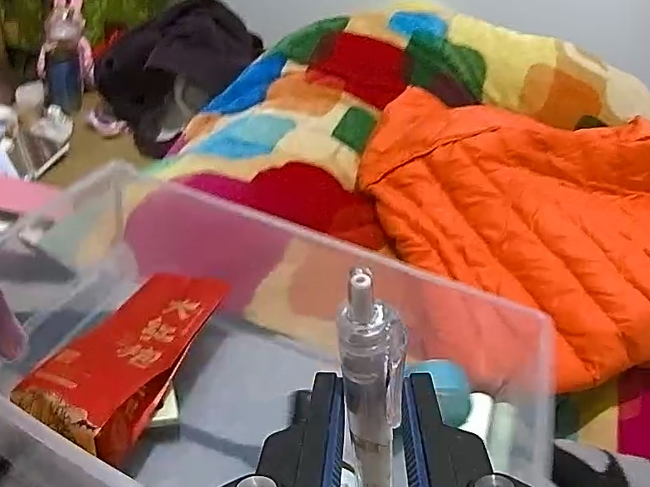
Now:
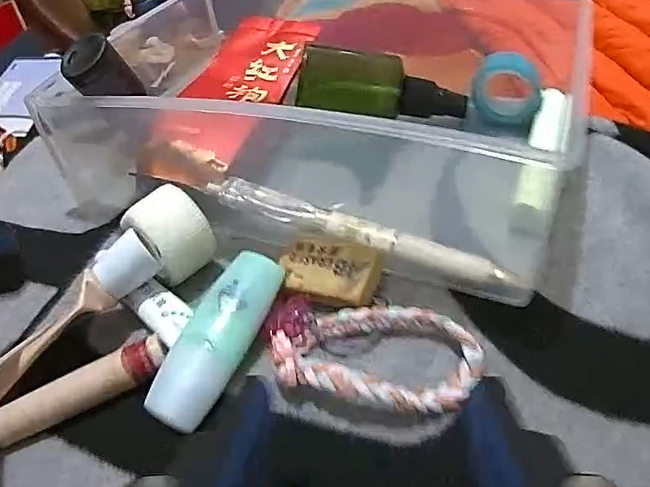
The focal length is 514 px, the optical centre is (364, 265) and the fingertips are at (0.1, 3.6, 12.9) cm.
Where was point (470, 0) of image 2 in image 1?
[406, 271]
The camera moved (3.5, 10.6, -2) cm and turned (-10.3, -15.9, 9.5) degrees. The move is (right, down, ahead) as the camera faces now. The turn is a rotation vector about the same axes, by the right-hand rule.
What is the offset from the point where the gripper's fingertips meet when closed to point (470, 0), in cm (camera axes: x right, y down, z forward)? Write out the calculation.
In image 1: (406, 271)
Lens distortion: too large to triangulate
Depth by eye ≈ 25.2 cm
Right of the camera ≈ 5.9 cm
Down from the camera ≈ -14.6 cm
Offset = (right, down, depth) - fingertips = (5.9, -14.6, 25.2) - (0.1, 3.6, 12.9) = (5.8, -18.2, 12.3) cm
Is that point where the fingertips would close? no
